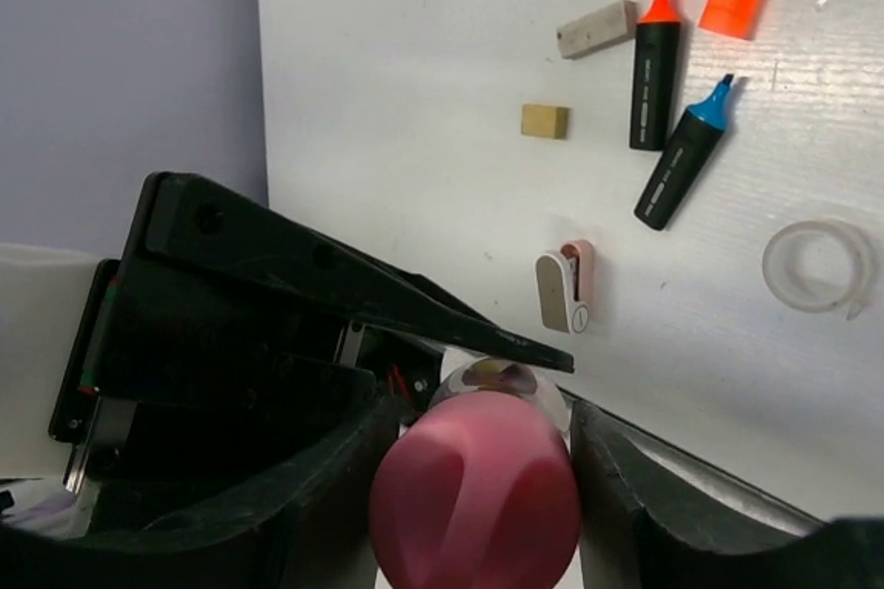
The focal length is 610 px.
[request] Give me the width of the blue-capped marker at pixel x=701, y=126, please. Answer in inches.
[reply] ~1.0 inches.
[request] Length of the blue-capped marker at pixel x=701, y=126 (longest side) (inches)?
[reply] ~3.8 inches.
